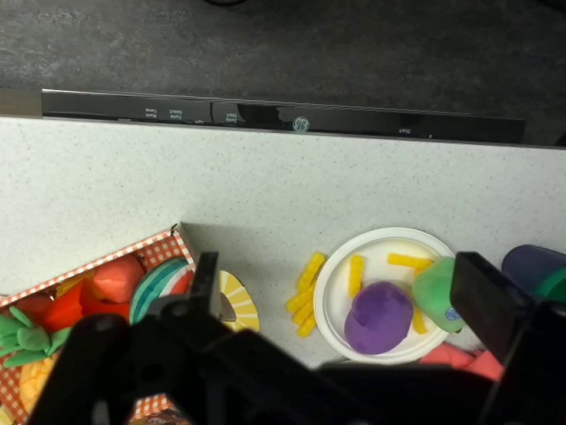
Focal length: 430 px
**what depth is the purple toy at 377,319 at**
18.4 inches.

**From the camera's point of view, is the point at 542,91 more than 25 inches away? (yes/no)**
Yes.

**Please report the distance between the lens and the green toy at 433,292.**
18.6 inches.

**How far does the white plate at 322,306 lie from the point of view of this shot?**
20.0 inches.

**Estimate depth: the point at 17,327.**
16.4 inches.

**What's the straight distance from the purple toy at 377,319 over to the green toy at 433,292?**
2.6 inches.

